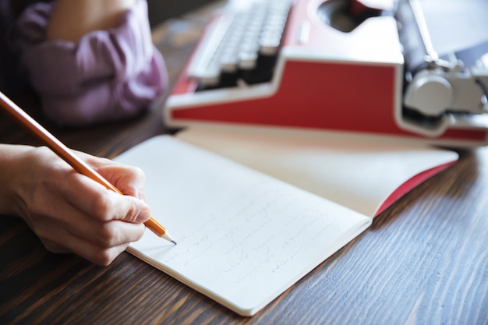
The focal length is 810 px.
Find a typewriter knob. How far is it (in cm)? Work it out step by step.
Location: (429, 93)
Edges: (404, 93), (453, 95)
Apparent size = √((453 − 404)² + (95 − 93)²) = 49 px
True size ≈ 3.7 cm
Distance from the camera = focal length × true size ÷ apparent size = 810 × 3.7 ÷ 49 = 61.2 cm
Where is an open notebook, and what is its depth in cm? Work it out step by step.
Location: (249, 217)
Edges: (129, 248), (457, 157)
Apparent size = √((457 − 129)² + (248 − 157)²) = 340 px
True size ≈ 23.3 cm
Distance from the camera = focal length × true size ÷ apparent size = 810 × 23.3 ÷ 340 = 55.5 cm
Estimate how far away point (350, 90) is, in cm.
63.7
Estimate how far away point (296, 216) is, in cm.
56.1
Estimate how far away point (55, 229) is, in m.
0.517
